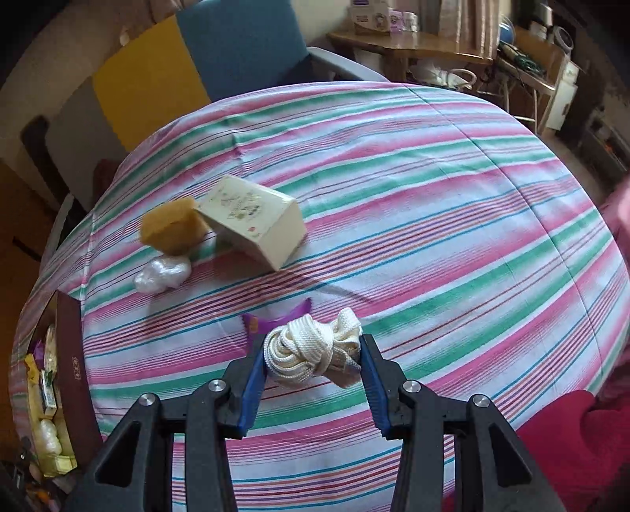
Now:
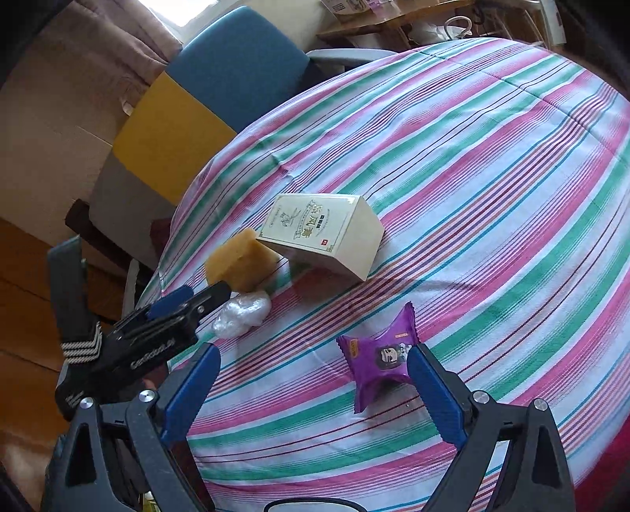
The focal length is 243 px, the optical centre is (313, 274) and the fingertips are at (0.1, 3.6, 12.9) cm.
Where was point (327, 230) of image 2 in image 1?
[257, 219]
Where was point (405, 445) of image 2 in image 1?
[287, 421]
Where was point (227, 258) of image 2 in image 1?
[163, 220]
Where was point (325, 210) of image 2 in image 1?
[261, 202]
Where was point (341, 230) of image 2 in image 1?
[270, 223]
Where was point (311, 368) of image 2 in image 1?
[214, 337]
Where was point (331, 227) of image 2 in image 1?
[262, 218]
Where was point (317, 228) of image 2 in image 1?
[249, 215]
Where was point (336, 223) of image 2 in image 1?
[267, 215]
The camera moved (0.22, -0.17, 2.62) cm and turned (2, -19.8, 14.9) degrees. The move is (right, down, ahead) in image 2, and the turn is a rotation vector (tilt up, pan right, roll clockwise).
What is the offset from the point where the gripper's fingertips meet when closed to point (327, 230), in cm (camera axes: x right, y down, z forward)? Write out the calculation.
In image 1: (257, 219)
Lens distortion: small
With the camera's turn undone = (257, 219) rotated by (-2, 19.8, -14.9) degrees = (330, 234)
Shift in y = 234 - 230 = 4 px, too small to triangulate
Estimated depth ~ 17.2 cm
Right of the camera = (x - centre x) * depth / focal length = (327 - 313) * 17.2 / 243 = 1.0 cm
Down from the camera = (y - centre y) * depth / focal length = (230 - 274) * 17.2 / 243 = -3.1 cm
Offset = (right, down, depth) - fingertips = (1.0, -3.1, 17.2) - (0.1, 3.6, 12.9) = (0.9, -6.7, 4.3) cm
Between the fingers? no
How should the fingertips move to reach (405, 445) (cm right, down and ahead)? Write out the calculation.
In image 1: (287, 421)
Lens distortion: too large to triangulate
Estimated depth ~ 12.6 cm
Right of the camera ~ 6.3 cm
Down from the camera ~ 11.6 cm
Offset = (right, down, depth) - fingertips = (6.3, 11.6, 12.6) - (0.1, 3.6, 12.9) = (6.2, 8.0, -0.3) cm
Between the fingers? no
